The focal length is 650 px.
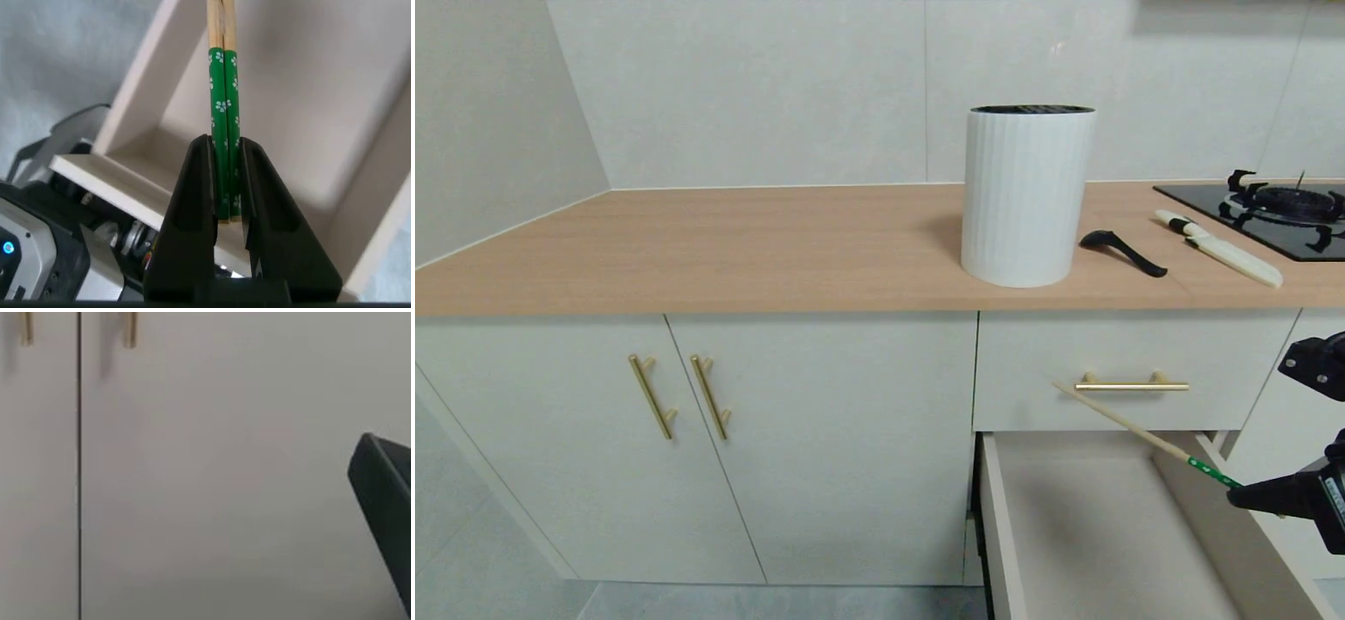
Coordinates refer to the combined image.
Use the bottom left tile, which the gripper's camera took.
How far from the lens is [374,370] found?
1.834ft

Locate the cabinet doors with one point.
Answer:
[269,383]

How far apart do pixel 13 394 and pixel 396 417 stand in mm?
333

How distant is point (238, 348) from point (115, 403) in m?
0.110

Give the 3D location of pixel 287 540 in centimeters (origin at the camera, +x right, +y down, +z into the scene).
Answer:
(8.0, 7.6, 67.2)

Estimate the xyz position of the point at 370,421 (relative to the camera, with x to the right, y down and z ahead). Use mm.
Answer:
(139, -38, 591)

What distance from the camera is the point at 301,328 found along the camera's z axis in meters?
0.525

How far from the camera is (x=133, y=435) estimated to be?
56.4cm

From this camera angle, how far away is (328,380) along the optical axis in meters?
0.559

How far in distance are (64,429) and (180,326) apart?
13.6 centimetres

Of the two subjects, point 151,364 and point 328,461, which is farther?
point 328,461

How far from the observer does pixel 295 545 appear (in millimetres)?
678

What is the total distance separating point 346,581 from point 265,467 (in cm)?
19.7

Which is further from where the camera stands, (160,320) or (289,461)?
(289,461)

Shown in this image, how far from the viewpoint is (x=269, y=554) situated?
681 millimetres

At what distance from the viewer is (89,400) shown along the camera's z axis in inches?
21.02

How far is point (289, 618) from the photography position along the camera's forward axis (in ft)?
2.471
